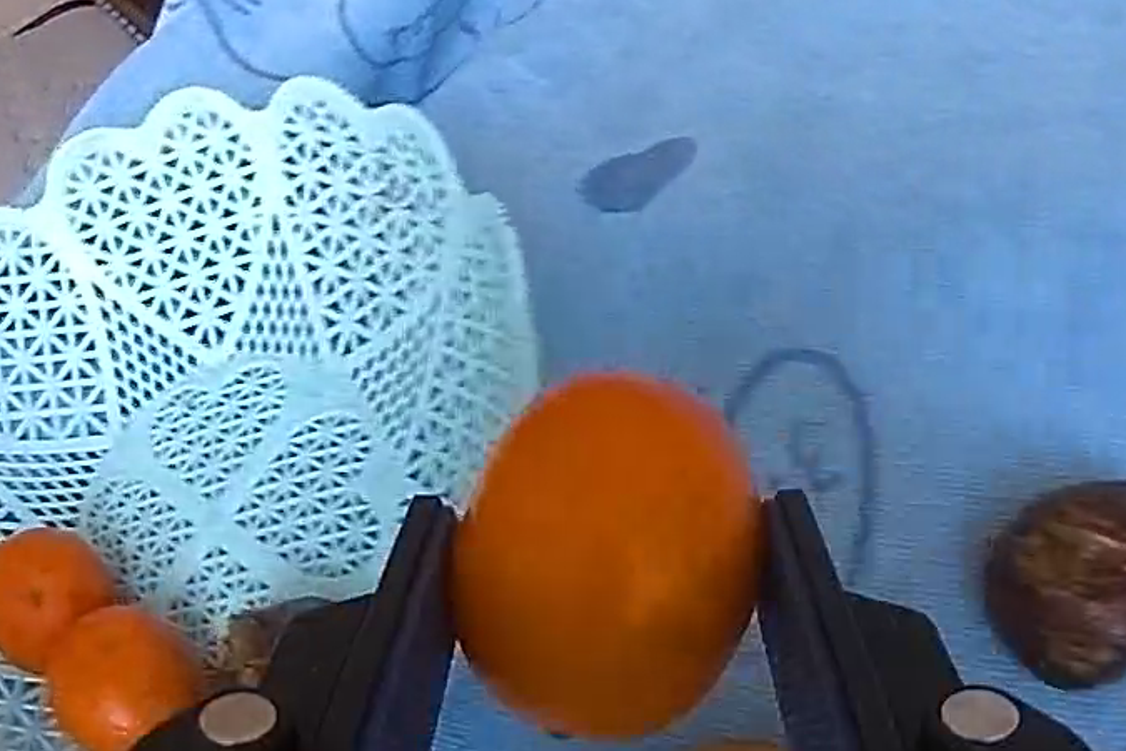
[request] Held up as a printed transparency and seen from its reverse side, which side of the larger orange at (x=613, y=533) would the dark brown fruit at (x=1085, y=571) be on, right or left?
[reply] left
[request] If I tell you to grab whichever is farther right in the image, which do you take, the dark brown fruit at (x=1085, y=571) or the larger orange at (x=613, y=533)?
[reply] the dark brown fruit
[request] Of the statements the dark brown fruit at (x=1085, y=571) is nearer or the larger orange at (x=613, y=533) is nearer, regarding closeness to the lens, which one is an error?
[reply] the dark brown fruit is nearer
